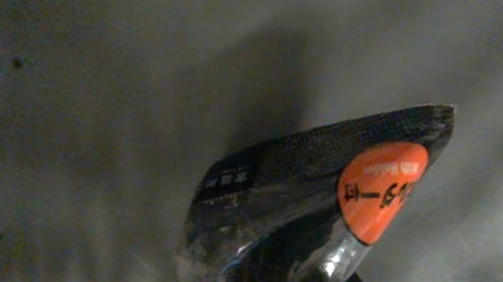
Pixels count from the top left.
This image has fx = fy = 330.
Suppose a toy car drives from the round orange sticker seen at (384, 172) straight to the photo's left side. Does it have to cross the middle of the photo?
=> Yes
With 12 o'clock as straight ahead, which is closer to the direction of the round orange sticker seen at (384, 172) for a viewer at the camera looking where it looks: 3 o'clock or 9 o'clock?
=> 3 o'clock
